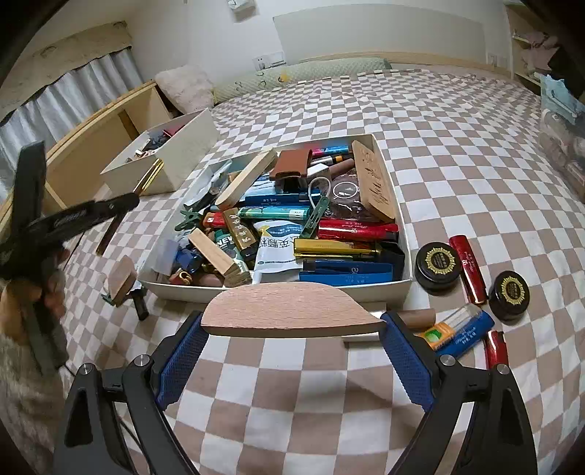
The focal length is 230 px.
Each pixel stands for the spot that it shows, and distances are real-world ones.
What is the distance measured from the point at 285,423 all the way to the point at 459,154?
1.504 ft

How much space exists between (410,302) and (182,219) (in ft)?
1.105

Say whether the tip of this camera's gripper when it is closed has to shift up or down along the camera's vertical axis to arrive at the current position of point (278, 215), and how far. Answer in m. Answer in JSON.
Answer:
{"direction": "up", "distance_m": 0.076}

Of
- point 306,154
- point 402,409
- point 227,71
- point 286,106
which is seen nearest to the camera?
point 402,409

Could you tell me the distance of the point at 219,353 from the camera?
0.203m

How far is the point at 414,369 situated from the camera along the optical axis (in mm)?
70

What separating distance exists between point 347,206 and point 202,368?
0.230 meters

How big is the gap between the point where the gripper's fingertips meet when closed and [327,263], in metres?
0.070

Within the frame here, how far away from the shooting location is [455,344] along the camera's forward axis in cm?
13.9

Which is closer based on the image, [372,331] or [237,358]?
[372,331]

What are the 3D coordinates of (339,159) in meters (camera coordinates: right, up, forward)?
(0.066, 0.135, 0.308)

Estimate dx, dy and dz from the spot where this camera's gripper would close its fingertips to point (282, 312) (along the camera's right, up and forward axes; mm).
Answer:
(-7, 9, -28)

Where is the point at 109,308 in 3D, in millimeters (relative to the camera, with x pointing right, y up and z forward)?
(-311, -96, 274)

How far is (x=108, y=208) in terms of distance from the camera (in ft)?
0.541

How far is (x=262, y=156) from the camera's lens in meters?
0.317

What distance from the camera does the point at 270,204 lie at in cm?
26.1

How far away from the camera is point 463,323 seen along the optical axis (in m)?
0.145

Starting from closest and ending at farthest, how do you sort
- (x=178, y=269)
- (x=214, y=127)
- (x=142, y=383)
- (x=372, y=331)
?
1. (x=142, y=383)
2. (x=372, y=331)
3. (x=178, y=269)
4. (x=214, y=127)

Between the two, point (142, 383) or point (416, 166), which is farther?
point (416, 166)

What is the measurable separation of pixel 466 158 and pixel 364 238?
28.7cm

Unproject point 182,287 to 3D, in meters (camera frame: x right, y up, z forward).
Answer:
(-0.115, -0.036, 0.209)

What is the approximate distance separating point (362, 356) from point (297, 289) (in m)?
0.108

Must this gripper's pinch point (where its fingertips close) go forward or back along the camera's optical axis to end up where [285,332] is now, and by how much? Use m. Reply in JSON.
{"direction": "back", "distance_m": 0.032}

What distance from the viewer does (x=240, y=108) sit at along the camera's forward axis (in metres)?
0.778

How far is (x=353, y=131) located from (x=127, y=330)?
54.3cm

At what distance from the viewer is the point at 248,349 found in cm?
19.9
